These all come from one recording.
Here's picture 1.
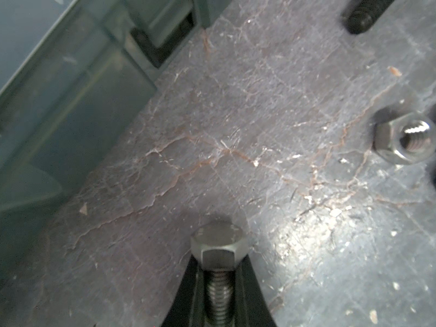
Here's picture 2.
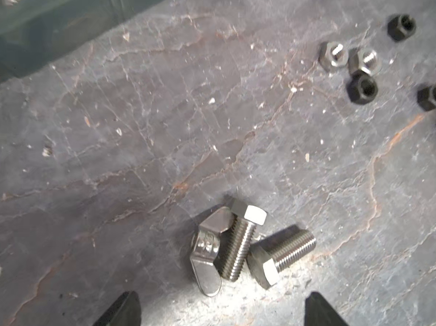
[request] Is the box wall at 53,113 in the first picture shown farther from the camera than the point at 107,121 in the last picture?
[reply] No.
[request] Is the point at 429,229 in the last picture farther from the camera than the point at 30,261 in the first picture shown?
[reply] Yes.
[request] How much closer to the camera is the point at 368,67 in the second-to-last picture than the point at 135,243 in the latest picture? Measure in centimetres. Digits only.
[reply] 6.8
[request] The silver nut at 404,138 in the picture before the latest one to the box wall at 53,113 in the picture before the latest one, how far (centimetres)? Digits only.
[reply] 14.9
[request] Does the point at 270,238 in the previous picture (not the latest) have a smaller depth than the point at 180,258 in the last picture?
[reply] Yes.
